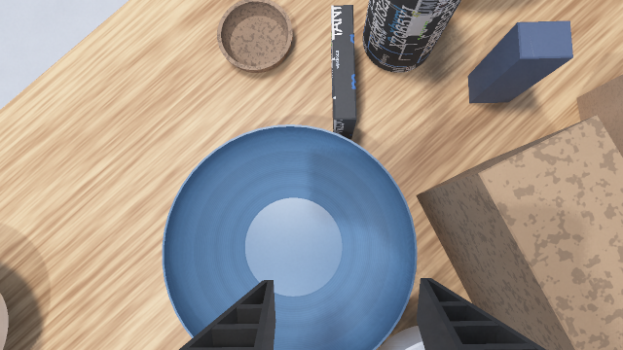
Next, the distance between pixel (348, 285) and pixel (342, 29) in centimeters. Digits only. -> 17.1
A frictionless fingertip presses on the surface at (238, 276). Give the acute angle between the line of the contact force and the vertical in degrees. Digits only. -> 23
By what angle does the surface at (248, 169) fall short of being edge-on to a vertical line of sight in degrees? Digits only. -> 55
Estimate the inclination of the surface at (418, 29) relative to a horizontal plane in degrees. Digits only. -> 90
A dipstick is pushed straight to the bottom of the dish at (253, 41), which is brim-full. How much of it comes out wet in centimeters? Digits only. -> 1.5
